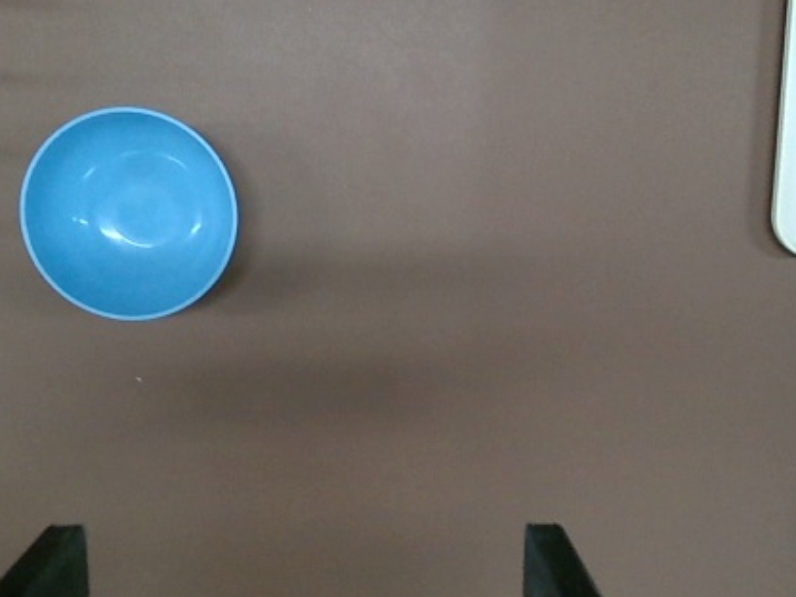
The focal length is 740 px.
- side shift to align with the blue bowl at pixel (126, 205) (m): 0.146 to the left
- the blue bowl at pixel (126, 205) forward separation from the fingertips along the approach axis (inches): 13.6
